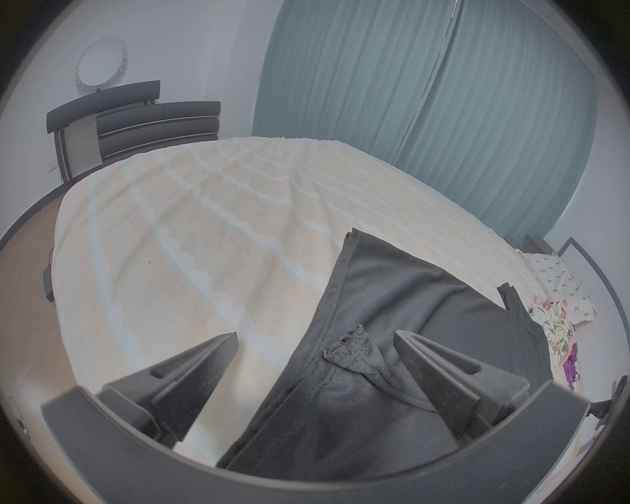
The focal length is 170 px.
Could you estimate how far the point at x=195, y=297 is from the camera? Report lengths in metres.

Around 0.118 m.

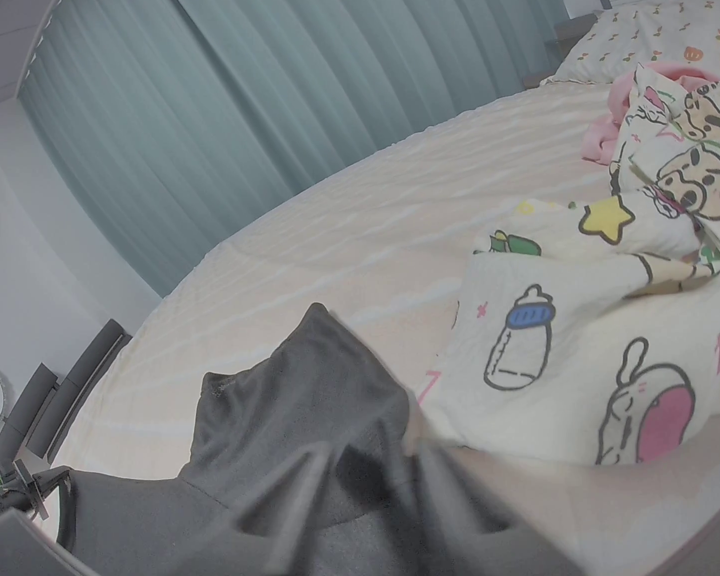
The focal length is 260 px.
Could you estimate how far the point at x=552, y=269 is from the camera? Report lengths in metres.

Around 0.078 m.

